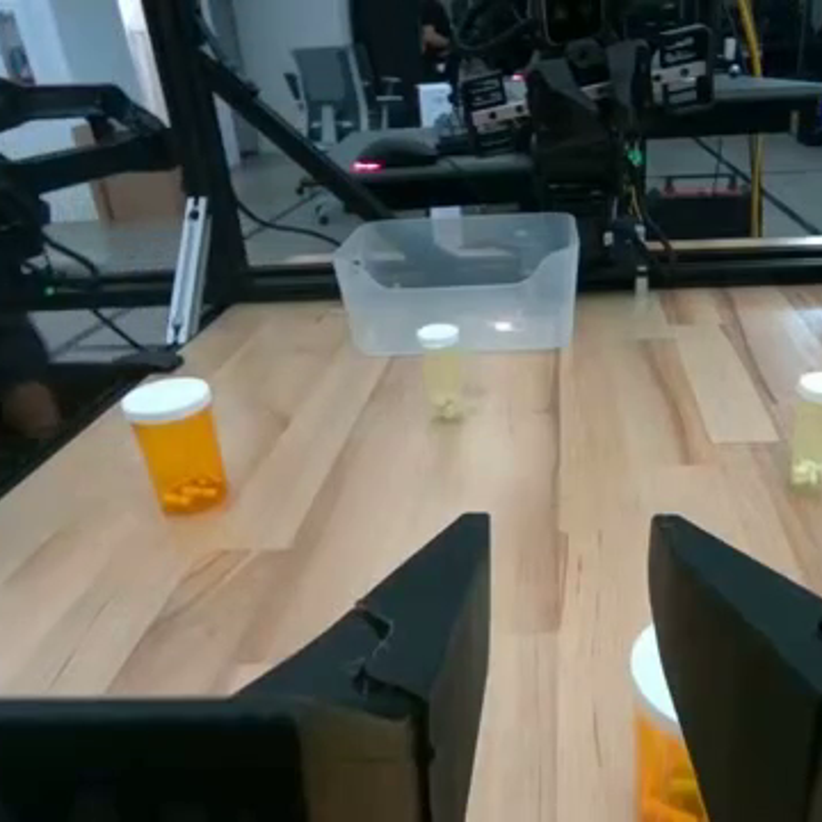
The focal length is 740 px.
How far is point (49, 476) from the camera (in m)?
0.460
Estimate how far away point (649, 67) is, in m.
0.517
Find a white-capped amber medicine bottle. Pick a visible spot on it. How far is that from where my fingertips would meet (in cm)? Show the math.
Where the fingertips would meet: pixel (582, 542), depth ~ 10.9 cm
White-capped amber medicine bottle: pixel (172, 403), depth ~ 39.1 cm
Ahead = object depth - fingertip depth = 39.1 - 10.9 = 28.2 cm
Right of the fingertips ~ -18.9 cm
Down from the fingertips ~ -2.5 cm
Straight-line distance = sqrt(ahead**2 + right**2 + down**2) = sqrt(28.2**2 + (-18.9)**2 + (-2.5)**2) = 34.0 cm
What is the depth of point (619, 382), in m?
0.537
